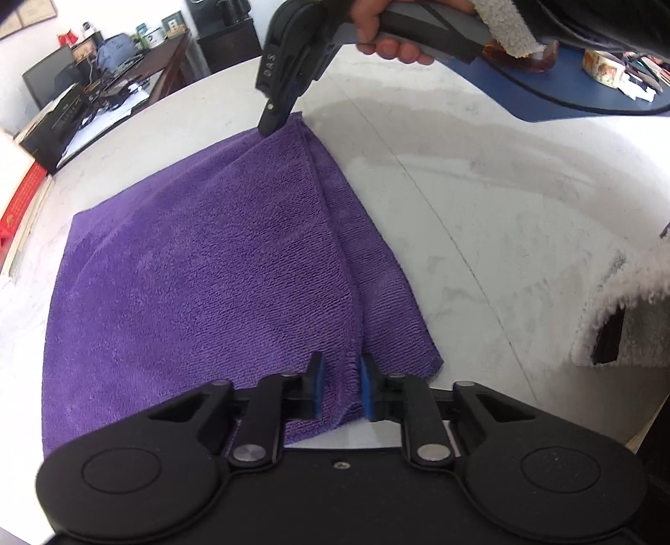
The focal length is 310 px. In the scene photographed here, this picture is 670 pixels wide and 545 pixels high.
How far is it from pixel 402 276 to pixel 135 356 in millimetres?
194

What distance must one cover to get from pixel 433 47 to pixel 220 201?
20.9cm

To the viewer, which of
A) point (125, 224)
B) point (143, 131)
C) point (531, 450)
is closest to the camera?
point (531, 450)

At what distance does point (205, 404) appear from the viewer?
76 mm

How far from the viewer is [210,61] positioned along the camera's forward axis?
1.212 m

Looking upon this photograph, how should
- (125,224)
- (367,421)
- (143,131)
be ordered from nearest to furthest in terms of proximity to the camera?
(367,421) < (125,224) < (143,131)

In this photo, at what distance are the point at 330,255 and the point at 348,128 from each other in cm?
15.3

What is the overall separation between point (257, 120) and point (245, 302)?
236mm

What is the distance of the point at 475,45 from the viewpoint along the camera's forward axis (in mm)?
156

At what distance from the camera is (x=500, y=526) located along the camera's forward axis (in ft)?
0.120

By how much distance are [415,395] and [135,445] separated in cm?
7.7

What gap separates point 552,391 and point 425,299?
0.097 meters

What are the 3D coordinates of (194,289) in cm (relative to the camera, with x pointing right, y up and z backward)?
(-10.6, -0.4, -20.2)

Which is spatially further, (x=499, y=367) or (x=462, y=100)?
(x=462, y=100)

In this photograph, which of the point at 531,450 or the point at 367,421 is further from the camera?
the point at 367,421

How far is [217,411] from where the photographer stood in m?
0.075

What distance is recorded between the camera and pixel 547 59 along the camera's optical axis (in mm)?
283

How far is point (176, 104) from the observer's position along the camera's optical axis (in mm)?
401

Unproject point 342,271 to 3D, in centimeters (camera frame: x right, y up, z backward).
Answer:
(-0.1, 0.7, -19.1)

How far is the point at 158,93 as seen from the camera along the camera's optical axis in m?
0.569

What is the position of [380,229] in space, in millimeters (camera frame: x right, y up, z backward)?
(25, 37, -210)

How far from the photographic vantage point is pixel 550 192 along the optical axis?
208 mm

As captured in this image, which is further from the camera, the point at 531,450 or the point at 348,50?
the point at 348,50
